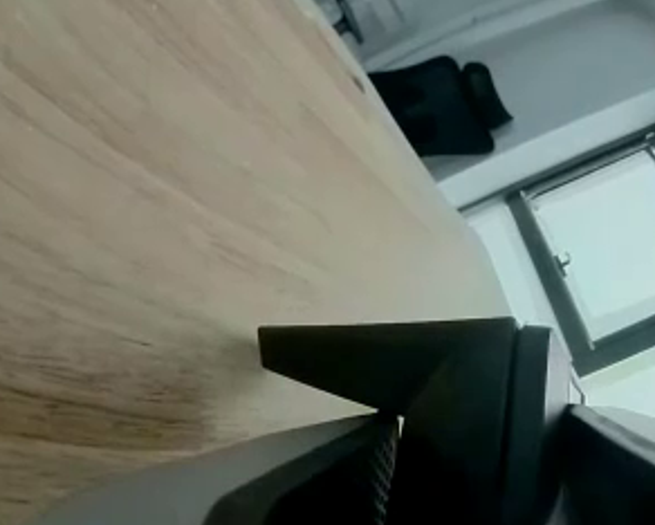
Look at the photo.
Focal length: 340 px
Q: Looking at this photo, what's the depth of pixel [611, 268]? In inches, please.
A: ~44.0 in
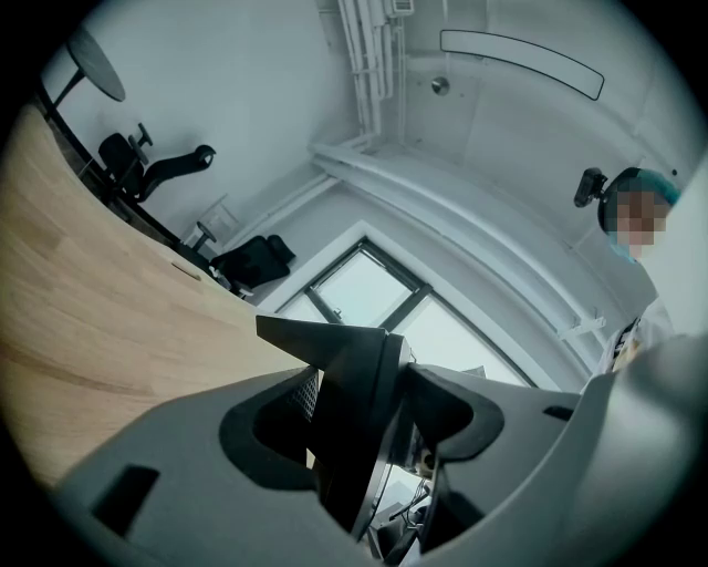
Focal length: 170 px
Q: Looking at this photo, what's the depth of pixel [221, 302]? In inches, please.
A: ~18.3 in
